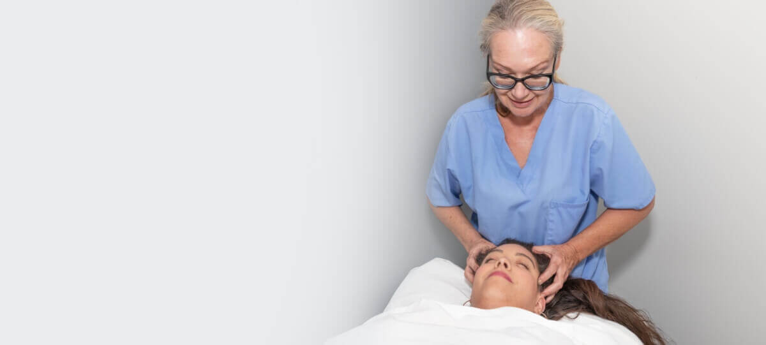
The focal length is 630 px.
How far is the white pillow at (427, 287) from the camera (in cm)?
177.2
